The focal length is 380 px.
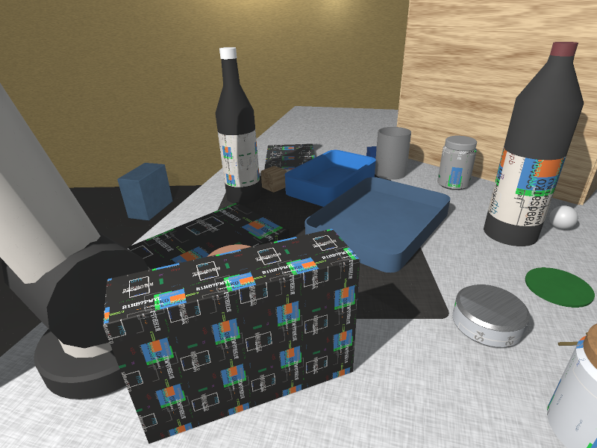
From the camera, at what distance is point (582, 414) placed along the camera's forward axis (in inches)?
13.08

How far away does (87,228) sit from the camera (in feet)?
1.25

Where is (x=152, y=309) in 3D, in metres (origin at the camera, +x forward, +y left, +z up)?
(0.308, 0.117, -0.069)

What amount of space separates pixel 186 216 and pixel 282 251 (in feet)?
1.50

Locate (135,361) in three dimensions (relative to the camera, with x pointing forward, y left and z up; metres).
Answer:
(0.322, 0.137, -0.115)

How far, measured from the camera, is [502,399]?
0.41m

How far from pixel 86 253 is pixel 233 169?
441mm

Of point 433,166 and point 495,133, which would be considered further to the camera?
point 433,166

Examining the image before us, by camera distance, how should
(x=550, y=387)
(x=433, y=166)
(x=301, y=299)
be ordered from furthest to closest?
(x=433, y=166)
(x=550, y=387)
(x=301, y=299)

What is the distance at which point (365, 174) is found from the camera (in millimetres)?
870

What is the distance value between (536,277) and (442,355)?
0.752 feet

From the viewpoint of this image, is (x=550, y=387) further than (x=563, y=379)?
Yes

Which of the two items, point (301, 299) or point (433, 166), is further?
point (433, 166)

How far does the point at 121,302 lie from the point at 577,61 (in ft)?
2.73

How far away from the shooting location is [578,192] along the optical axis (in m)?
0.77

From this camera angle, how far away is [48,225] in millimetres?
342

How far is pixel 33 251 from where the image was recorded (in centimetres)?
34.3

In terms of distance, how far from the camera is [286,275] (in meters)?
0.34

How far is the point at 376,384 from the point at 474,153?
581 millimetres

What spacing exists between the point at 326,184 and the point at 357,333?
45.6 centimetres

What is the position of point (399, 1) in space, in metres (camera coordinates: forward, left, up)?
(2.517, -0.665, 1.466)

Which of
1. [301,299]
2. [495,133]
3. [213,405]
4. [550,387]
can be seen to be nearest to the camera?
[301,299]

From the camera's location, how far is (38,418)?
40.1 centimetres
